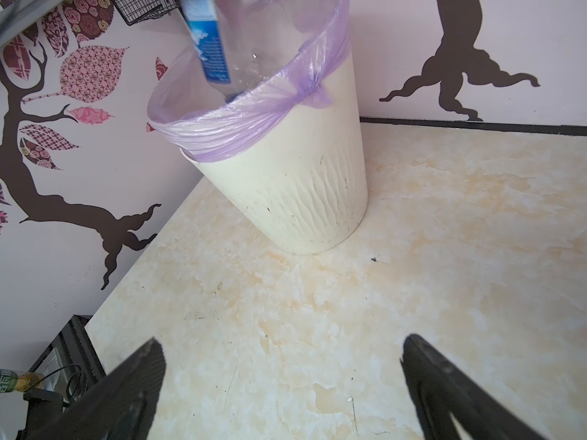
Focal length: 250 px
Q1. Work out how far the point at x=157, y=282 is from the camera's viewpoint.
[1] 11 centimeters [2] 33 centimeters [3] 19 centimeters [4] 56 centimeters
A1. 4

Q2. Less than 12 centimeters between the lens and the point at x=482, y=347?
[1] No [2] Yes
A2. 1

Q3. Depth estimate for the point at x=75, y=312, please.
[1] 61 centimeters [2] 36 centimeters [3] 102 centimeters [4] 22 centimeters
A3. 1

Q4. Quick one: depth of the point at x=514, y=61?
[1] 40 centimeters [2] 70 centimeters
A4. 1

Q5. what is distance of the point at x=131, y=315 to the camera
[1] 53 centimeters [2] 95 centimeters
A5. 1

Q6. the depth at the point at x=354, y=232?
[1] 26 centimeters [2] 44 centimeters
A6. 2

